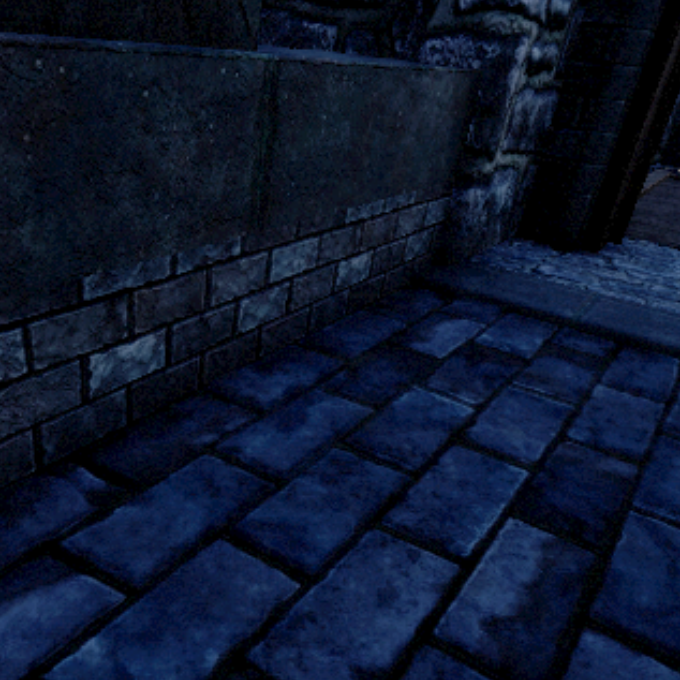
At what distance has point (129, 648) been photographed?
1.28 metres

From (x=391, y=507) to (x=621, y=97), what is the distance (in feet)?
12.4

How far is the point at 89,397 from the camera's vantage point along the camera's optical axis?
194 centimetres

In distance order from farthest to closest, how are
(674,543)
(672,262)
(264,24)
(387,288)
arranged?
1. (672,262)
2. (264,24)
3. (387,288)
4. (674,543)

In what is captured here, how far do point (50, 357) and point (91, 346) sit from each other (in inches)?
5.9

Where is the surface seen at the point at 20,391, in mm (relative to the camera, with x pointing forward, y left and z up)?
(1702, 835, -132)

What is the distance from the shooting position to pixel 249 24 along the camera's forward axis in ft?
8.57

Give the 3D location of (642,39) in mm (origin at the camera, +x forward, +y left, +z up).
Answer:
(4765, -1719, 1684)

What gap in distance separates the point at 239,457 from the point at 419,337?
145cm

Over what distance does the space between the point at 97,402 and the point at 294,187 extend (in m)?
1.12

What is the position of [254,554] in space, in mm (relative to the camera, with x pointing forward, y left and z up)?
(1656, 216, -543)

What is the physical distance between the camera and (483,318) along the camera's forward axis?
3.73m

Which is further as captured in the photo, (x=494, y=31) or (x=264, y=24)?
(x=264, y=24)

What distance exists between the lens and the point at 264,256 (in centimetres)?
261

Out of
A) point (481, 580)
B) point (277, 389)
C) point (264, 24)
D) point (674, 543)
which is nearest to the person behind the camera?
point (481, 580)

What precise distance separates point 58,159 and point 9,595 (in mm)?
1017

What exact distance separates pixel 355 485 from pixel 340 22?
11.0 ft

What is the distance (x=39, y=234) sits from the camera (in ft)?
5.38

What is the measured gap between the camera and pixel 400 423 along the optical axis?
246 centimetres

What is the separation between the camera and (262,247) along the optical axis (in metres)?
2.58

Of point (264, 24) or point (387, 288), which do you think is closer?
point (387, 288)

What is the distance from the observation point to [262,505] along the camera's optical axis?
1843mm

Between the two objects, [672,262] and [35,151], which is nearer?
[35,151]
